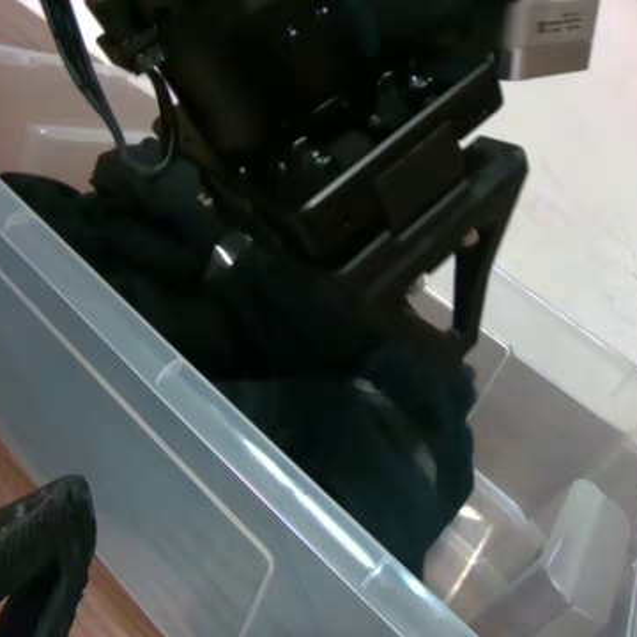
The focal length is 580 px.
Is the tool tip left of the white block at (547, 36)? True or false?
True
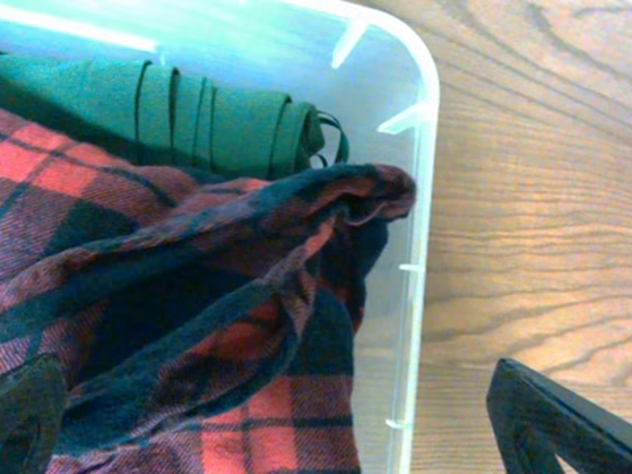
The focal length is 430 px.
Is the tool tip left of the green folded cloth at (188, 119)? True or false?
False
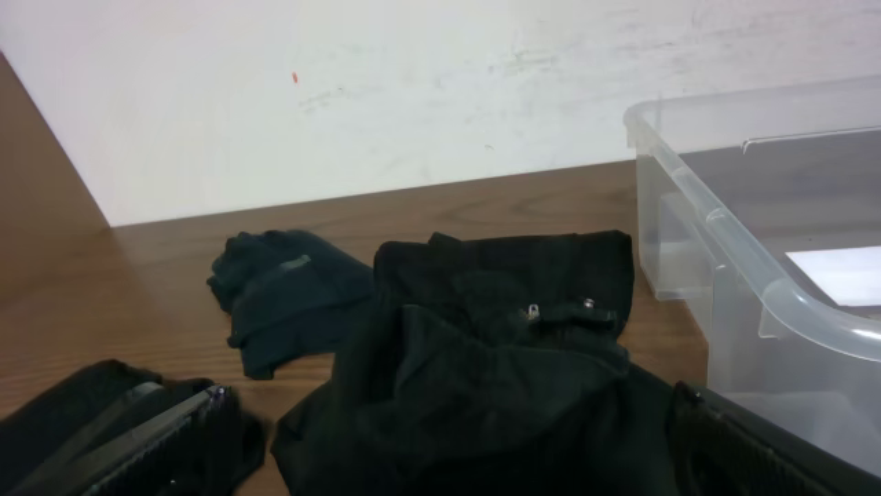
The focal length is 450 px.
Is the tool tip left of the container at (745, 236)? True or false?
True
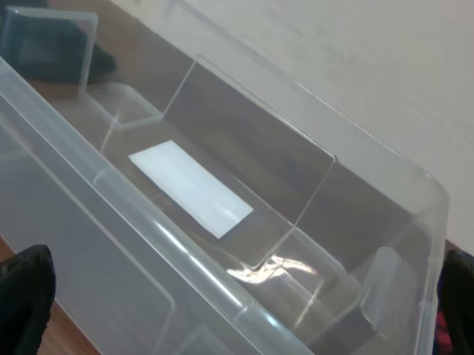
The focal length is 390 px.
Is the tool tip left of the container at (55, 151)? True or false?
False
